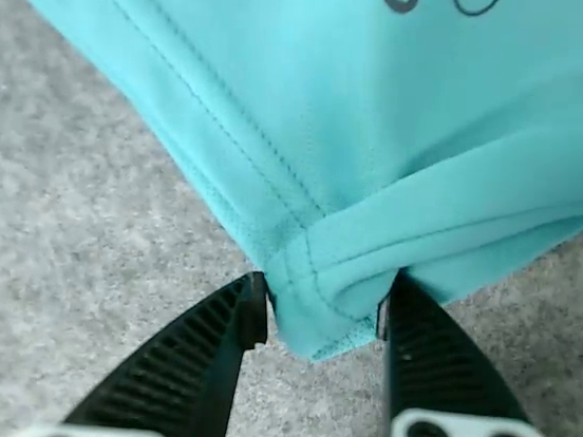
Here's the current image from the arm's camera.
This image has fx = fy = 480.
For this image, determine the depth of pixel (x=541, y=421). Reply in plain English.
Roughly 15.6 cm from the viewpoint.

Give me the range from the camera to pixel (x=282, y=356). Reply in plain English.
Looks like 15.4 cm.

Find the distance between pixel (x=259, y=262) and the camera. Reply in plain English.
The camera is 13.4 cm from pixel (x=259, y=262).

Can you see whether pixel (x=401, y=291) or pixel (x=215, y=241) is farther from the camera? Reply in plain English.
Pixel (x=215, y=241) is the farther one.

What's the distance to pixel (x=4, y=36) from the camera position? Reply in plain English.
Pixel (x=4, y=36) sits about 12.3 cm away.

